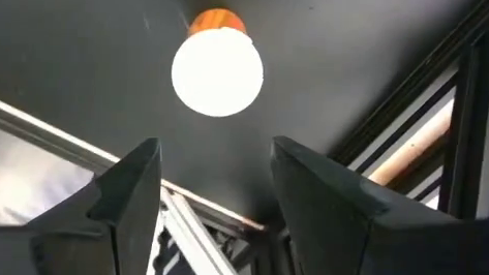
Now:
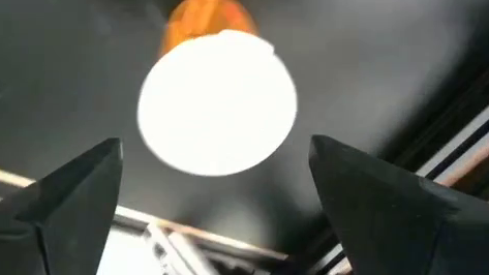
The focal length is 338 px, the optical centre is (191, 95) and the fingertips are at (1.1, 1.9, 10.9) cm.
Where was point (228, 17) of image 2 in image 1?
[231, 23]
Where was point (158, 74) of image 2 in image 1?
[184, 54]
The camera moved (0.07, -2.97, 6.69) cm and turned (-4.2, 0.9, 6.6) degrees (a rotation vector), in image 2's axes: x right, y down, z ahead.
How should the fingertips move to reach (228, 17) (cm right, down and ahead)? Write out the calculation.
In image 1: (231, 23)
Lens distortion: small
Without the rotation = (231, 23) rotated by (4.2, -0.9, -6.6) degrees = (216, -7)
Disparity in y = -7 - 17 = -24 px
Pixels from centre = -7 - 95 = -102 px
Depth = (focal length × move down - pixels from centre × move ahead) / disparity = (338 × (-2.97) - (-102) × 6.69) / (-24) = (-1003.86 - (-682.38)) / (-24) = -321.48 / (-24) = 13.4 cm
Right of the camera = (x - centre x) × depth / focal length = (228 - 191) × 13.4 / 338 = 1.5 cm
Down from the camera = (y - centre y) × depth / focal length = (17 - 95) × 13.4 / 338 = -3.1 cm
From the fingertips = (right, down, depth) - fingertips = (1.5, -3.1, 13.4) - (1.1, 1.9, 10.9) = (0.4, -5.0, 2.5) cm
Would the fingertips close on that exact spot? no
